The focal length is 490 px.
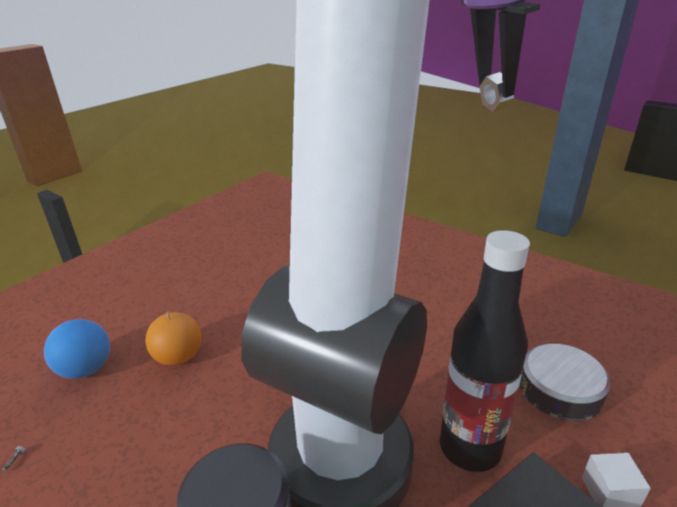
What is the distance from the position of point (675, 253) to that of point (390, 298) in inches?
96.93

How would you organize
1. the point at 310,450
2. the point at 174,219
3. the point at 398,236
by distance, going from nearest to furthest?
the point at 398,236 < the point at 310,450 < the point at 174,219

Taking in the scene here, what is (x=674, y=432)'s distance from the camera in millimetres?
490

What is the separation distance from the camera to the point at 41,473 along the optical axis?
46.7cm

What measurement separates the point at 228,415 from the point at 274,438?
0.088 meters

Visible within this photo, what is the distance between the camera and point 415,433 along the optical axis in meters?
0.496

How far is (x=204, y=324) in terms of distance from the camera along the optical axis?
0.648 m

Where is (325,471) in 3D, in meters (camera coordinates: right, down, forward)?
(-0.011, 0.184, 0.415)

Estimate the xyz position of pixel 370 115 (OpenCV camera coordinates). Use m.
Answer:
(0.018, -0.079, 0.282)

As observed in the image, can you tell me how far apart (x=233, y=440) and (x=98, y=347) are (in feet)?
0.625

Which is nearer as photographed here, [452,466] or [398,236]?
[398,236]

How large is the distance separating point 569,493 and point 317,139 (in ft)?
1.154

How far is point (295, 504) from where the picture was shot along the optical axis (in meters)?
0.408

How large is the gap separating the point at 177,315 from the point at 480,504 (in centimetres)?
37.3

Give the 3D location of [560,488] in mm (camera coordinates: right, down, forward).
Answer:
(184, 195, 409)

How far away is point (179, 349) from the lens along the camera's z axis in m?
0.556

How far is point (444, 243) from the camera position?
2.651 ft

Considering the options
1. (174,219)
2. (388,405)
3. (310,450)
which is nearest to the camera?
(388,405)

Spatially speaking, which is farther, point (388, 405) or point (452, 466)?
point (452, 466)

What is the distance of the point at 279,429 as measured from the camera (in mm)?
461

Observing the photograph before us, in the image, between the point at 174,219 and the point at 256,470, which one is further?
the point at 174,219

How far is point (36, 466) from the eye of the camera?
47.3 cm

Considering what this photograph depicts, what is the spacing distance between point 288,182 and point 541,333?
0.605 m
